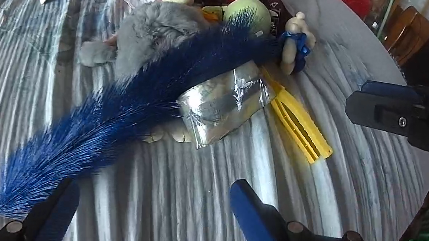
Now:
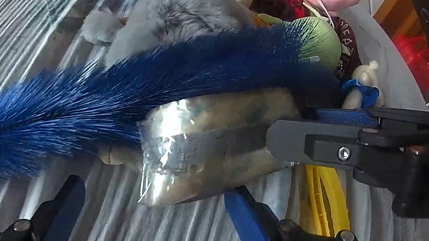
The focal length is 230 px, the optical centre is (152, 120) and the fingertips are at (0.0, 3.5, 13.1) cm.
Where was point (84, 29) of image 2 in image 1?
[82, 58]
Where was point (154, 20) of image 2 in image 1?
[146, 37]
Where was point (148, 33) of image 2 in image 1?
[147, 48]
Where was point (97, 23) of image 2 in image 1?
[94, 50]
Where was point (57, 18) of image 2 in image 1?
[50, 54]
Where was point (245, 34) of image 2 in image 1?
[210, 31]
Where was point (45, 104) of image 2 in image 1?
[102, 116]
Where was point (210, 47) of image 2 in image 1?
[192, 46]
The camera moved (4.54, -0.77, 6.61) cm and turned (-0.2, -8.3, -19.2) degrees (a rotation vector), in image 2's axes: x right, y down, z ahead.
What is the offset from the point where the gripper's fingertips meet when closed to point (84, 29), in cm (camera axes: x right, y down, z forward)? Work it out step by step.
In image 1: (82, 58)
Lens distortion: large, but it mostly cancels out here
Corrected for the turn = (82, 58) rotated by (0.2, 8.3, 19.2) degrees = (140, 45)
Disparity in x = 140 − 84 = 56 px
Pixels from centre = 140 − 152 = -12 px
Depth = (focal length × move right − pixels from centre × move ahead) / disparity = (230 × 4.54 − (-12) × 6.61) / 56 = (1044.2 − (-79.32)) / 56 = 1123.52 / 56 = 20.1 cm
Right of the camera ≈ -6.5 cm
Down from the camera ≈ -8.6 cm
Offset = (right, down, depth) − fingertips = (-6.5, -8.6, 20.1) − (0.0, 3.5, 13.1) = (-6.5, -12.1, 7.0) cm
Is that point where the fingertips would close? no
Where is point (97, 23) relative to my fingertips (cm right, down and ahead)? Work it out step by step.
In image 1: (94, 50)
Lens distortion: large, but it mostly cancels out here
Corrected for the turn = (94, 50) rotated by (0.2, 8.3, 19.2) degrees = (153, 41)
Disparity in x = 153 − 97 = 56 px
Pixels from centre = 153 − 152 = 1 px
Depth = (focal length × move right − pixels from centre × move ahead) / disparity = (230 × 4.54 − 1 × 6.61) / 56 = (1044.2 − 6.61) / 56 = 1037.59 / 56 = 18.5 cm
Right of the camera ≈ -4.8 cm
Down from the camera ≈ -8.5 cm
Offset = (right, down, depth) − fingertips = (-4.8, -8.5, 18.5) − (0.0, 3.5, 13.1) = (-4.8, -12.0, 5.4) cm
Is that point where the fingertips would close? no
